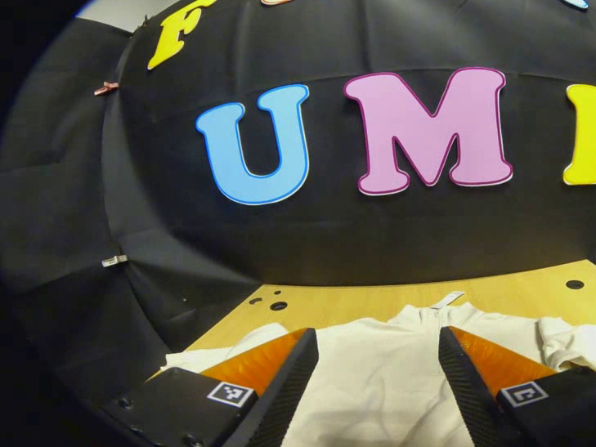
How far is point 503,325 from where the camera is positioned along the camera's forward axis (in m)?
0.385

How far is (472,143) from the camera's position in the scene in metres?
0.436

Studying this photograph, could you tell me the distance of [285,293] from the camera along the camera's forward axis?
0.806m

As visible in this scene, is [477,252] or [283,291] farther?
[283,291]

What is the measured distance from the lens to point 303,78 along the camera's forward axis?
526mm

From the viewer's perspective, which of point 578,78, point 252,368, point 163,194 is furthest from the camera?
point 163,194

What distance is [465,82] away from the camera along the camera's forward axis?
389 mm

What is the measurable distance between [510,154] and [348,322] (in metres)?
0.591

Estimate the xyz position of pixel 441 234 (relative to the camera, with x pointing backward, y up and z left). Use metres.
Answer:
(-0.564, -0.034, -0.345)

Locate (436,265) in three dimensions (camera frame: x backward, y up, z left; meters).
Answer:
(-0.608, -0.130, -0.358)

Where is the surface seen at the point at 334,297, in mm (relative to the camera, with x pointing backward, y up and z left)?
(-725, -241, -97)

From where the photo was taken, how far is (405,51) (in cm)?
41.5

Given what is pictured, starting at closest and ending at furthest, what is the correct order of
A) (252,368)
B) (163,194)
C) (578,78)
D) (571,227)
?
(252,368) → (578,78) → (571,227) → (163,194)

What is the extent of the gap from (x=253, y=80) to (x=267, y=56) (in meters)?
0.078

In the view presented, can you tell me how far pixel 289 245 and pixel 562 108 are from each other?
2.706ft

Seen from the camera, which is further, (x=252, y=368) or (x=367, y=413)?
(x=367, y=413)

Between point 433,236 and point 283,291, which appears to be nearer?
point 433,236

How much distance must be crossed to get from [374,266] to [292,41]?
704 mm

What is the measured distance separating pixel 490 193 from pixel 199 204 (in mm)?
793

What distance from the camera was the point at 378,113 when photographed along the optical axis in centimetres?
49.3

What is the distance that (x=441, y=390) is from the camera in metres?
0.293

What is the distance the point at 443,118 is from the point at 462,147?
0.082 m

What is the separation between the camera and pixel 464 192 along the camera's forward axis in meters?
0.497
